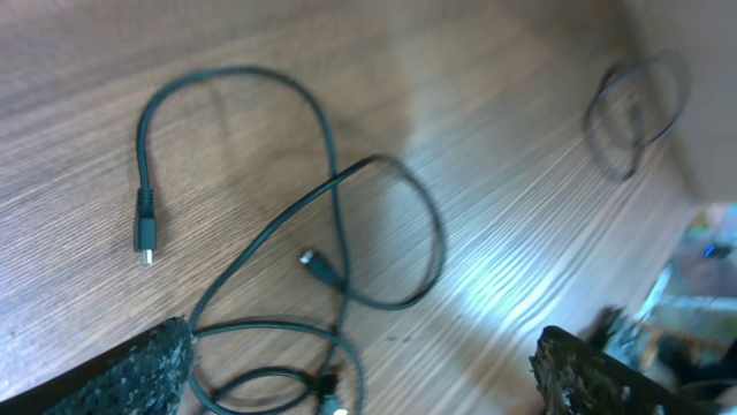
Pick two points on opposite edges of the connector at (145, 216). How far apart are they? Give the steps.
Real size ≈ 5.1 cm
Opposite edges: (145, 189), (145, 264)
Apparent size = 264 − 189 = 75 px
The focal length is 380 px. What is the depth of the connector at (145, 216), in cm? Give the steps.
Depth = focal length × real size ÷ apparent size = 380 × 5.1 ÷ 75 = 25.8 cm
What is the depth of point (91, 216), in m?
0.242
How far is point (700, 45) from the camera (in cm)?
61.6
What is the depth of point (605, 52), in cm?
59.2
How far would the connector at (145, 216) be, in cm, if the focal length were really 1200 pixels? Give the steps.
Depth = focal length × real size ÷ apparent size = 1200 × 5.1 ÷ 75 = 81.6 cm
